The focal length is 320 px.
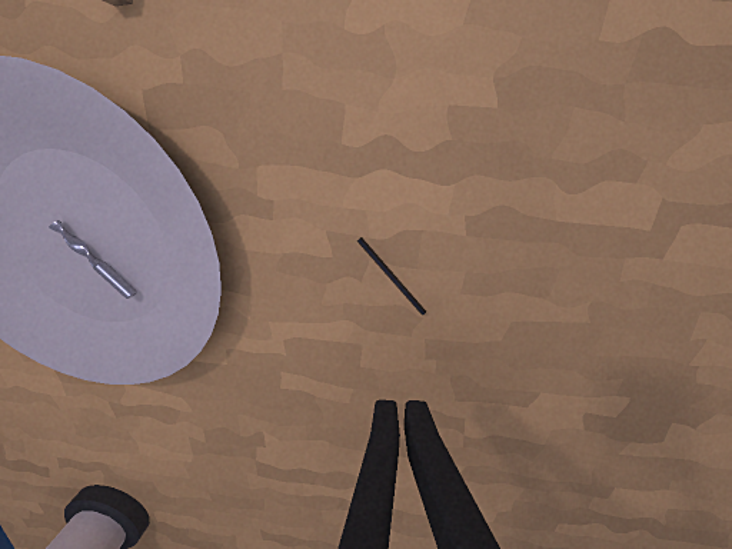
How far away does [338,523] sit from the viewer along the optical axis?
35.3 cm

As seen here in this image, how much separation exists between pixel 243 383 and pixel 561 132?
30.3 cm

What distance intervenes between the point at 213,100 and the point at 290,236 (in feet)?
0.312

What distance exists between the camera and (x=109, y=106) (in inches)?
7.39

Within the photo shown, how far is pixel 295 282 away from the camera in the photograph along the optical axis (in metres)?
0.244

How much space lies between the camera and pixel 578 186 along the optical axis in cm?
19.7

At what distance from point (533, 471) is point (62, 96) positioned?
1.464 ft

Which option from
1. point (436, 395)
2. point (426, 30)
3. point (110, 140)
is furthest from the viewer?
point (436, 395)

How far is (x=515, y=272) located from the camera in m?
0.222

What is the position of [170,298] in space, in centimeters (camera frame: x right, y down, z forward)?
(-15.3, 1.8, 25.4)

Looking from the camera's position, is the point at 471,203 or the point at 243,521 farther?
the point at 243,521

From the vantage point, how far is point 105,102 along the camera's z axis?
187 millimetres

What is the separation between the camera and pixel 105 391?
31.3 cm

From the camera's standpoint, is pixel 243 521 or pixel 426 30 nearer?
pixel 426 30

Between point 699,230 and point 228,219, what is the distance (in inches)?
11.99

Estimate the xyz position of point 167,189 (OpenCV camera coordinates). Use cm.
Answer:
(-12.8, -5.5, 21.0)

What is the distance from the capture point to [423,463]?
10.9 cm
